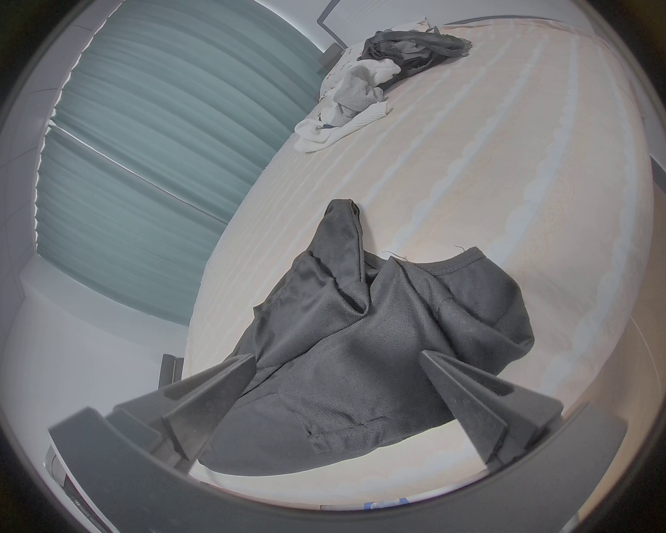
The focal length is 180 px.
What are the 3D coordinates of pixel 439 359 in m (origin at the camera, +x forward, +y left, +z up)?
(0.073, -0.051, -0.044)

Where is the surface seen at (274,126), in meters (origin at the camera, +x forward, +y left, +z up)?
(1.183, 0.477, 1.141)

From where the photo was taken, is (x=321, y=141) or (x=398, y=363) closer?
(x=398, y=363)

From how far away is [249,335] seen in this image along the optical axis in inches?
9.18

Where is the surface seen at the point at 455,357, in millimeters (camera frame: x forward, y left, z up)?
(83, -70, -51)

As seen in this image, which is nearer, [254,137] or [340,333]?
[340,333]

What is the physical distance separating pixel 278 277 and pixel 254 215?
0.454m

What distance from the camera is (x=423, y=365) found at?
0.275 feet

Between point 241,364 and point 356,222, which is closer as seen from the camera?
point 241,364

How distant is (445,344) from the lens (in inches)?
3.48

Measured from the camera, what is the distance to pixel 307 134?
1.248 ft

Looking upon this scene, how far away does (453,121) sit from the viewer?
0.153 meters

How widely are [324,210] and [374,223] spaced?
0.107 m

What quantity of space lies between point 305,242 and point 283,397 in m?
0.203

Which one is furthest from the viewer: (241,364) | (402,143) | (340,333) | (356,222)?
(402,143)

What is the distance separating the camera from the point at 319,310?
0.490 feet

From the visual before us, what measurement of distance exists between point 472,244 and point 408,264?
0.049 meters

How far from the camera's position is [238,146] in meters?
1.171

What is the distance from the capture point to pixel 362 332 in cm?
12.9

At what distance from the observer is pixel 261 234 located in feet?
1.475

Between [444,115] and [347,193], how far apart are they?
174mm

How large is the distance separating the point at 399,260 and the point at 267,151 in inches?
63.49

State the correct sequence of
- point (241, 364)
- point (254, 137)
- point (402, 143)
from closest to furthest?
point (241, 364) → point (402, 143) → point (254, 137)
